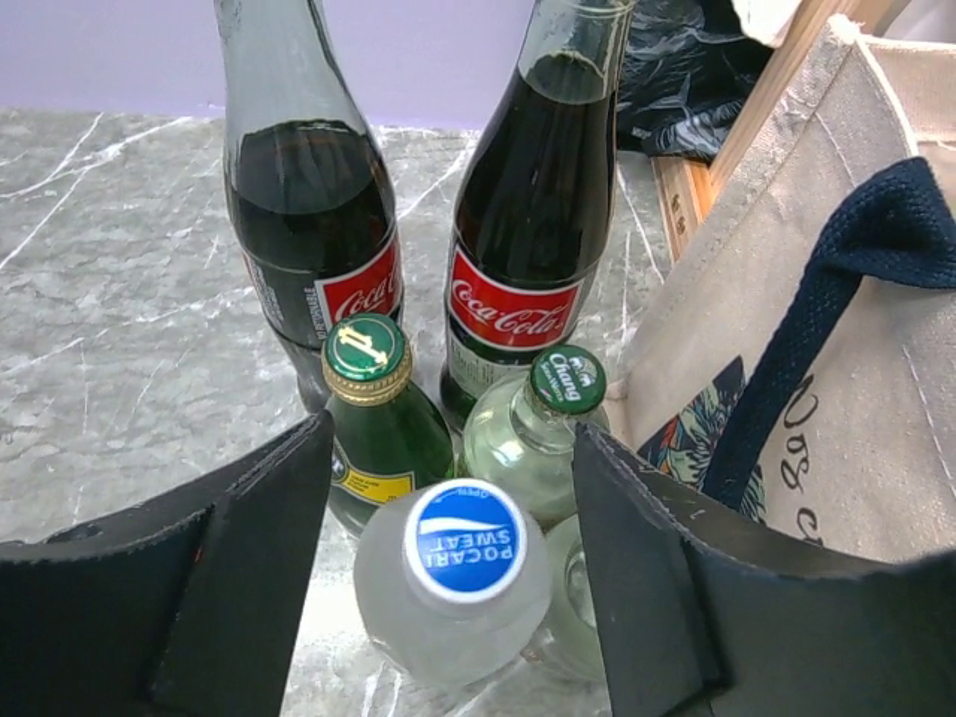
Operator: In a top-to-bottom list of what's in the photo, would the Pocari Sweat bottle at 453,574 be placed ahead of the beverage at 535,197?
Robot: no
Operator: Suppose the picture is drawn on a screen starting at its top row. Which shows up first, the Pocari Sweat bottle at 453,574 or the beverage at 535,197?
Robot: the beverage
